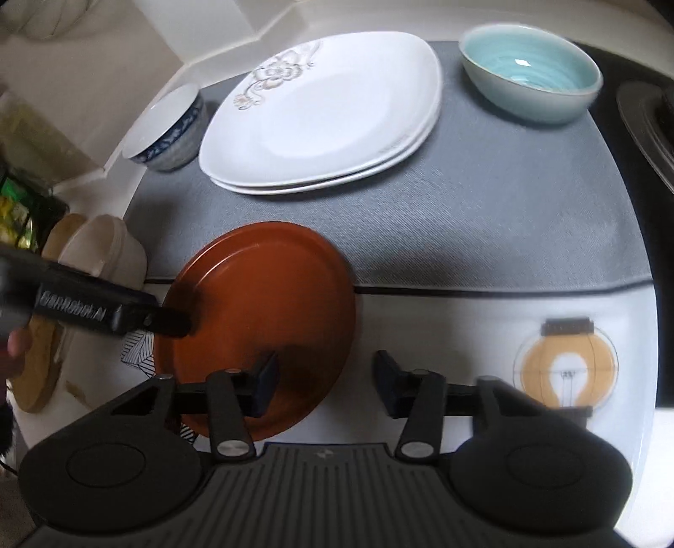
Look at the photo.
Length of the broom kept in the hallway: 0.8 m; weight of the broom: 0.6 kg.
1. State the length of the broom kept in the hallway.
The broom kept in the hallway is 0.8 m long.
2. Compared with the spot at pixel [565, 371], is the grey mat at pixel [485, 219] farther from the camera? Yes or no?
Yes.
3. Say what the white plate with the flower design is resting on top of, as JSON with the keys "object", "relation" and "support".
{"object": "white plate with flower design", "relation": "on", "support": "another white plate"}
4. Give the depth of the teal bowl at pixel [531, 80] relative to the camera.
0.196m.
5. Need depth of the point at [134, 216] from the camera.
0.310m.
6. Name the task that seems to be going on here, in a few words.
handling or arranging dishes
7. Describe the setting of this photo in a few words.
a kitchen counter
